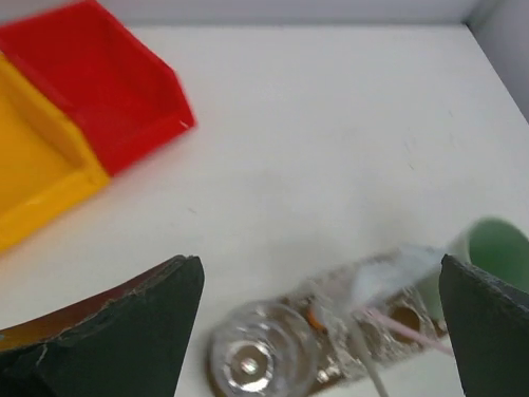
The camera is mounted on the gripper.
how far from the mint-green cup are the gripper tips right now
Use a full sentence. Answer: The mint-green cup is located 33.7 centimeters from the end effector's fingertips.
